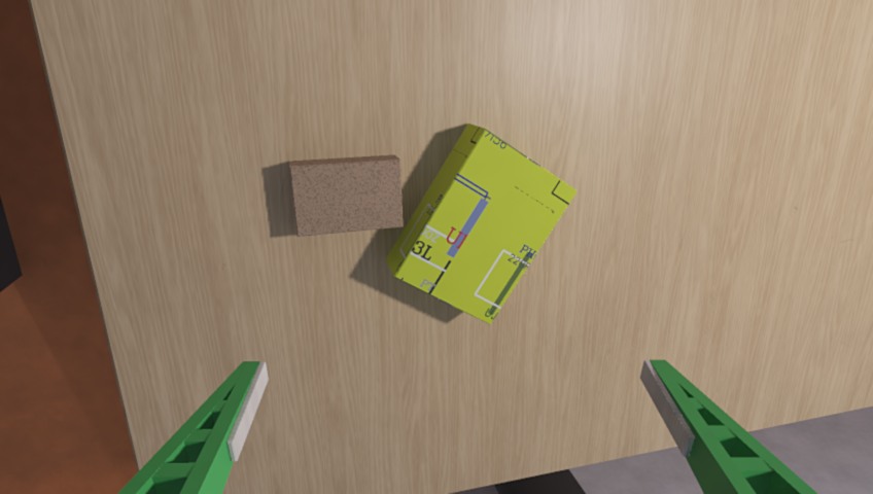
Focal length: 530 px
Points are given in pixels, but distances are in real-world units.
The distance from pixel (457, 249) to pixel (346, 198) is 0.07 m.
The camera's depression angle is 66 degrees.
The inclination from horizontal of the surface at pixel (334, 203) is 0 degrees.
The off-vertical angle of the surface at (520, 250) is 90 degrees.
